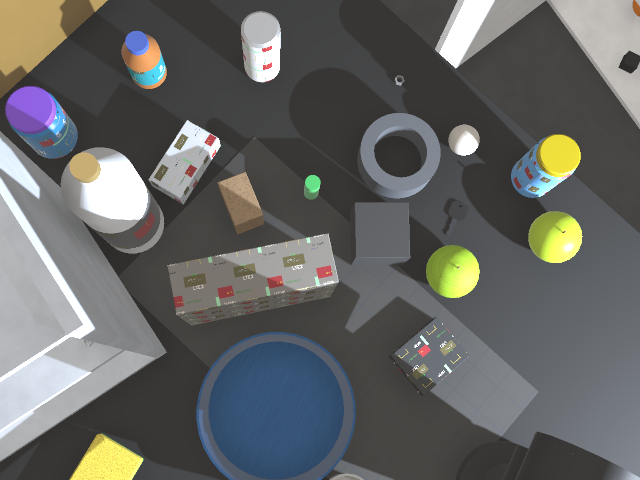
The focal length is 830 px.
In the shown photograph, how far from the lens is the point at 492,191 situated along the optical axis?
1.23 meters

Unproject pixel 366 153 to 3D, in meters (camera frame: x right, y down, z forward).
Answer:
(0.066, -0.123, 1.175)

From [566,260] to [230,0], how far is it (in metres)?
0.63

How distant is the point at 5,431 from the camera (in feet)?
3.66

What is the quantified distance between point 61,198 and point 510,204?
638 mm

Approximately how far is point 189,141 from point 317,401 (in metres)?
0.41

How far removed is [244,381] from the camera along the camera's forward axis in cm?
115.2

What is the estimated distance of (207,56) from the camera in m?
1.24

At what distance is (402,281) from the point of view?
119.3 cm

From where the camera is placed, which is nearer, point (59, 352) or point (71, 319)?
point (71, 319)

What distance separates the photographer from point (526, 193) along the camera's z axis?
1206mm

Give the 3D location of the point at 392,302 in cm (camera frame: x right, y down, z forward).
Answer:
(10.4, 9.0, 118.7)

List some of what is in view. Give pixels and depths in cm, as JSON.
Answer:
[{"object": "box", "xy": [380, 233], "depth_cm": 113.2}]

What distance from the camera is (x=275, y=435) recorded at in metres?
1.14

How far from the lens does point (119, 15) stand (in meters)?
1.24

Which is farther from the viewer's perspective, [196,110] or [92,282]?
[196,110]

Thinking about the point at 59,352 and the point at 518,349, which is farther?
the point at 518,349

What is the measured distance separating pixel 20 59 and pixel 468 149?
2.143 feet
